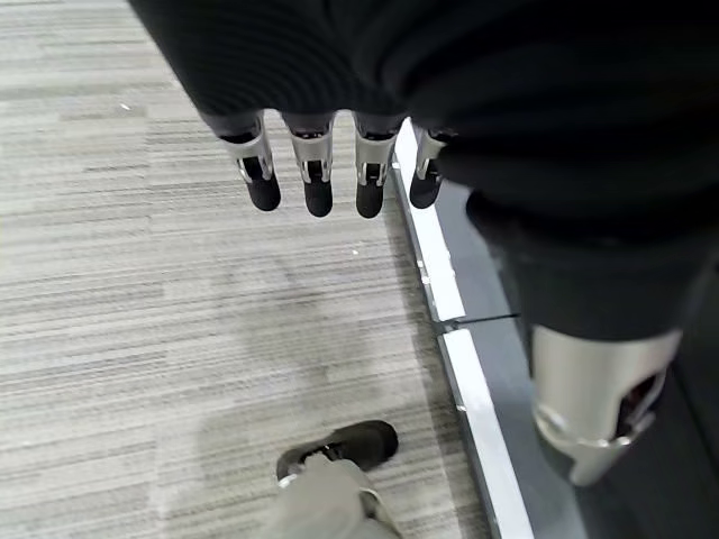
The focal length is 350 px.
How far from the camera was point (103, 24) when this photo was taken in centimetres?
78.1

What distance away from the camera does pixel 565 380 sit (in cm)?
7.5

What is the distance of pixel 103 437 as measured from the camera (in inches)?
20.48

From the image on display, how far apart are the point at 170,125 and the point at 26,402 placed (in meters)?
0.548

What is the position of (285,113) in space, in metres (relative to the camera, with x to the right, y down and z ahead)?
(-0.021, -0.046, 0.092)

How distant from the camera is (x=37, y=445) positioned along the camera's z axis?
0.504 meters

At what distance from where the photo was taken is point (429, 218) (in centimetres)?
54.7

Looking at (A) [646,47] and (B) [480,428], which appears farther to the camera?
(B) [480,428]

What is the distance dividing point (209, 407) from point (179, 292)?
0.201m

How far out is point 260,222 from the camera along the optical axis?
2.208 feet

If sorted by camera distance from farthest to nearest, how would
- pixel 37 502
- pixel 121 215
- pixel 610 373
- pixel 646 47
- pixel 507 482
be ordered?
pixel 121 215
pixel 37 502
pixel 507 482
pixel 610 373
pixel 646 47

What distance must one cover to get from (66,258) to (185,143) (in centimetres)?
30.2

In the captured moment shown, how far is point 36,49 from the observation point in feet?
2.397

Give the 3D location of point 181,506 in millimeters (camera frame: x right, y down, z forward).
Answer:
(-265, 312, 507)

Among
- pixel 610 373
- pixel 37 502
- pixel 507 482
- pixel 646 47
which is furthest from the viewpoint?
pixel 37 502

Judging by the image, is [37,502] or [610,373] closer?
[610,373]

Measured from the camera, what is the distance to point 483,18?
0.133ft

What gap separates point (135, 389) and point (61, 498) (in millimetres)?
164

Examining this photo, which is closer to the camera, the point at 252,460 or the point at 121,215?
the point at 252,460

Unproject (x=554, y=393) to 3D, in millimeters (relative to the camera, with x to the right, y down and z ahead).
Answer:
(43, 24, 82)

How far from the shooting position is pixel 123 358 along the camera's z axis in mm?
558

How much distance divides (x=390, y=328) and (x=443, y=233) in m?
0.200

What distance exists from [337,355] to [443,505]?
288mm
